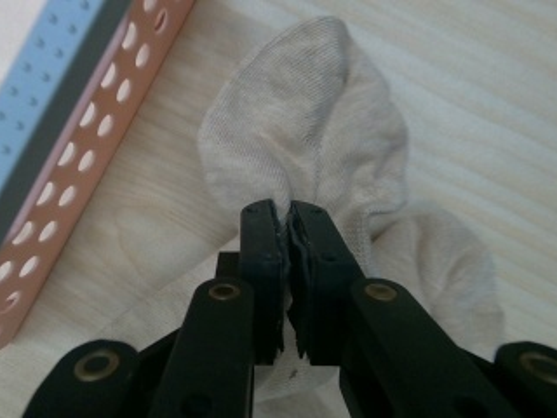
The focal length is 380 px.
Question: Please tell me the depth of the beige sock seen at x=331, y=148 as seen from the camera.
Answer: The depth is 13.5 cm.

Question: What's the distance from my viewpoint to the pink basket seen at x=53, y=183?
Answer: Depth: 12.0 cm.

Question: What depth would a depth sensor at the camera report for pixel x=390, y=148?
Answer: It's about 14.4 cm away.

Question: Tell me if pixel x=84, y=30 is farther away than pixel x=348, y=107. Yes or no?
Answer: No

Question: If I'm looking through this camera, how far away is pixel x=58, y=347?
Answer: It's about 15.5 cm away.

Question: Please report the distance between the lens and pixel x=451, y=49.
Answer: 16.8 cm.

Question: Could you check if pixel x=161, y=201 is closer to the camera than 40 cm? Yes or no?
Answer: Yes

